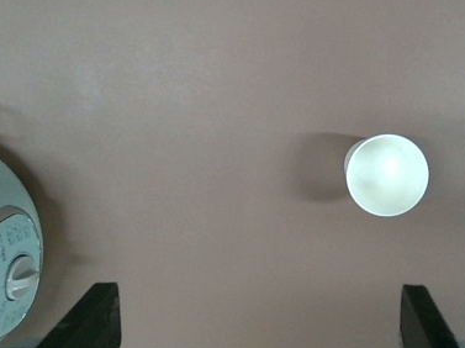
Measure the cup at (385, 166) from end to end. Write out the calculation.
Actual span ≈ 7.7 cm
Edges: (381, 134), (393, 215)
Apparent span = √((393 - 381)² + (215 - 134)²) = 82 px
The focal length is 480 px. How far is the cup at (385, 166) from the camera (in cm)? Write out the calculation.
Distance from the camera = focal length · actual span / apparent span = 480 · 7.7 / 82 = 45.1 cm
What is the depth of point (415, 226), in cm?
53.5
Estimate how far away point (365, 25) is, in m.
0.521
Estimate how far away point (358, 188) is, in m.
0.465
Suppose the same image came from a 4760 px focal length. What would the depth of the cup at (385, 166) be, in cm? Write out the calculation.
Distance from the camera = focal length · actual span / apparent span = 4760 · 7.7 / 82 = 447.0 cm
